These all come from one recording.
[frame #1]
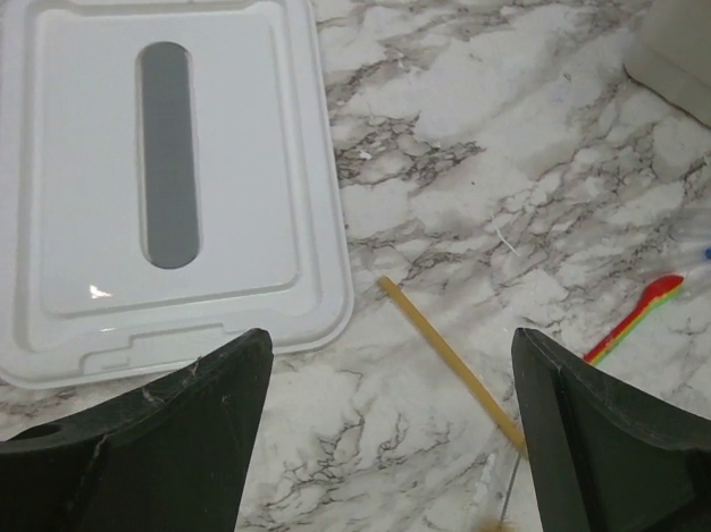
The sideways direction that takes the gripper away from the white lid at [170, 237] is right.
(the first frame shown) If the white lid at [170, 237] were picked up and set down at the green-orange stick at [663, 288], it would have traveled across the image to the right.
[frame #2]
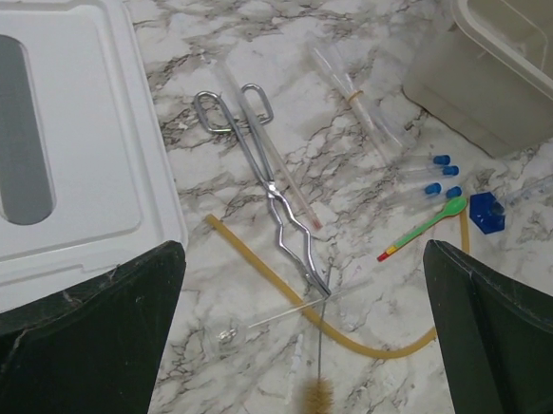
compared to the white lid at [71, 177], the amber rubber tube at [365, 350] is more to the right in this shot.
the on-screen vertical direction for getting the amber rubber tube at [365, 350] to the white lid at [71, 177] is up
